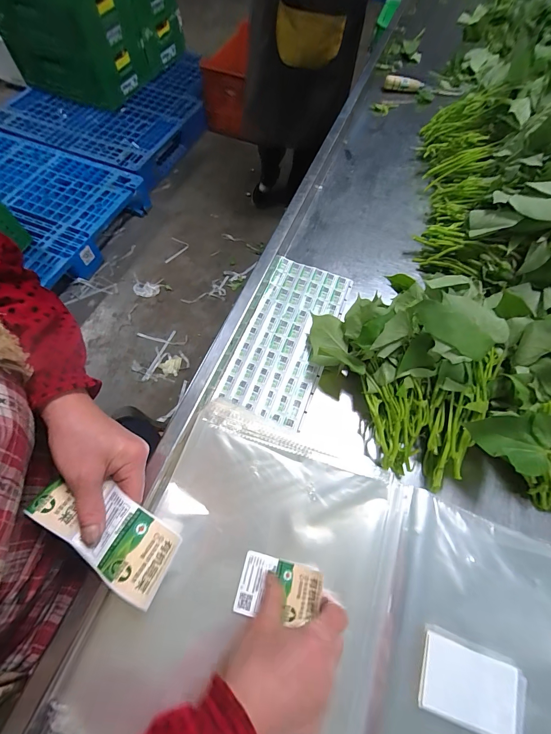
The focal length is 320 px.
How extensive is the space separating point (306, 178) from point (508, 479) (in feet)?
1.86

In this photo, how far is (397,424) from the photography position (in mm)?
389

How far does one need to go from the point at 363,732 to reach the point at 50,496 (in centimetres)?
34.9

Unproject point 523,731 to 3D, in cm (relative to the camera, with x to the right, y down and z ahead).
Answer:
(22.6, 33.3, 29.6)

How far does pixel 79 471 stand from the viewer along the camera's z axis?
0.27 meters

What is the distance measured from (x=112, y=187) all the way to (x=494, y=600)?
180.9 cm

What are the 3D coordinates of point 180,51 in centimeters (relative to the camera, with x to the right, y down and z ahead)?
(-52.5, -174.9, 179.8)

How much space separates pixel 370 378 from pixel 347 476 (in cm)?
12.3

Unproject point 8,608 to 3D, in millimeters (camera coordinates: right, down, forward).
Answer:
(-240, 217, 291)

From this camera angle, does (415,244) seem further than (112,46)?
No

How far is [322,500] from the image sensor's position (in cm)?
38.0

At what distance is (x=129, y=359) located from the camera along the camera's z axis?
1258 mm

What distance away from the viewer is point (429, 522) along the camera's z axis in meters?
0.37

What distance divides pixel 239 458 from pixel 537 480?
35.3cm

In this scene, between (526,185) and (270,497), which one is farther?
(526,185)

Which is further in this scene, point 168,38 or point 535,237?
point 168,38

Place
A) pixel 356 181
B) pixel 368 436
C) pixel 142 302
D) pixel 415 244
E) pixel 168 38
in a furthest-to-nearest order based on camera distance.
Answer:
pixel 168 38, pixel 142 302, pixel 356 181, pixel 415 244, pixel 368 436

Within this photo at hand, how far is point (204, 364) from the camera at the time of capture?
418 mm

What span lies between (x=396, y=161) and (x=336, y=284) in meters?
0.37

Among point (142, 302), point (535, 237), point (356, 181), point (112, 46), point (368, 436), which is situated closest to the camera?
point (368, 436)

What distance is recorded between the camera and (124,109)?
5.584ft

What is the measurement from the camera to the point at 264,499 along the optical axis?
382mm

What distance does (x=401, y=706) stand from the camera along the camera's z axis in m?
0.29
